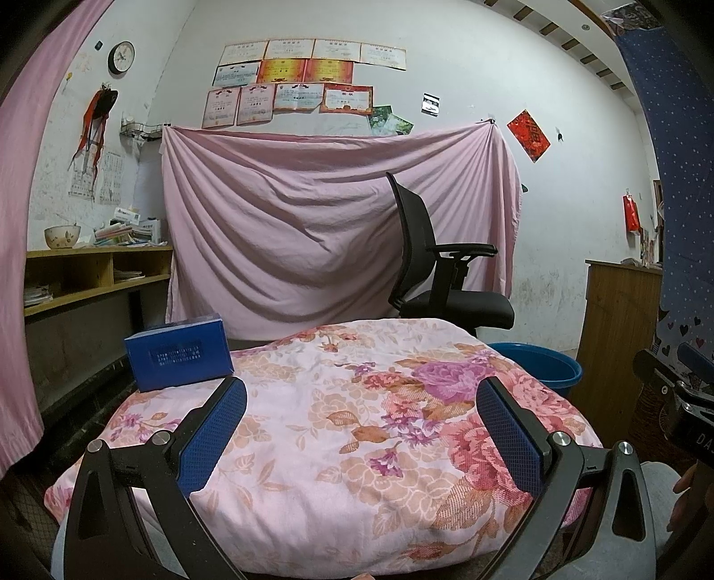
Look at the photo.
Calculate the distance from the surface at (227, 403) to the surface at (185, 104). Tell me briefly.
My estimate is 1.79 m.
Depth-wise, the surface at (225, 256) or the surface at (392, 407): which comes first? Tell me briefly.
The surface at (392, 407), I think.
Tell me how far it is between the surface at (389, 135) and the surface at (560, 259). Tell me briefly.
Somewhere around 1.45 m.
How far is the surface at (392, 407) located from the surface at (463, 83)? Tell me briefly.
The distance is about 1.92 m.
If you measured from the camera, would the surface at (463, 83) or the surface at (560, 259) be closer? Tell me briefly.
The surface at (463, 83), by the look of it.
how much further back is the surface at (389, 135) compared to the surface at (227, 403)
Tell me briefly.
Around 1.18 m, I think.
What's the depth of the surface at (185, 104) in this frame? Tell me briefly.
Maybe 1.04 m.
